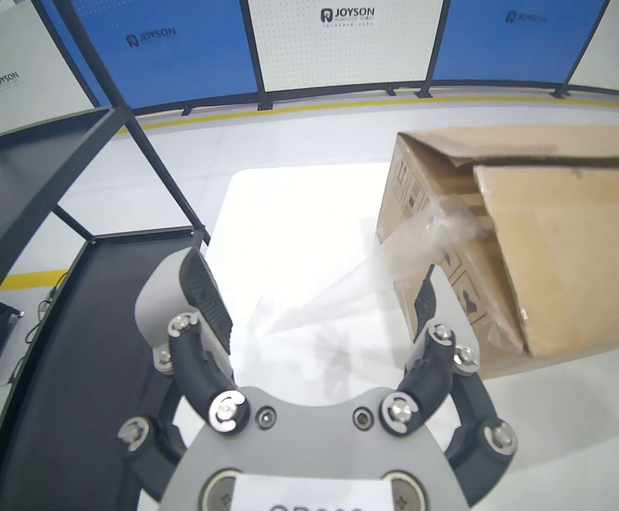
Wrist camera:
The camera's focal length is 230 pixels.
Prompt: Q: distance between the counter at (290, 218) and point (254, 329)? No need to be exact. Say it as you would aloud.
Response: Twenty centimetres.

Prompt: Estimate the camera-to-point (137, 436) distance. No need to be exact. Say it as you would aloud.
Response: Six centimetres.

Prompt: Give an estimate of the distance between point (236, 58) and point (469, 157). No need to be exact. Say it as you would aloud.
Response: Two hundred thirty-nine centimetres.

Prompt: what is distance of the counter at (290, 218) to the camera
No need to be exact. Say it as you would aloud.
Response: Forty-one centimetres.

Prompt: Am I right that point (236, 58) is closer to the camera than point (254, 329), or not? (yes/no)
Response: No.

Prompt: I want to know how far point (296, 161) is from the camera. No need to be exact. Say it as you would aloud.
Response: One hundred sixty centimetres.

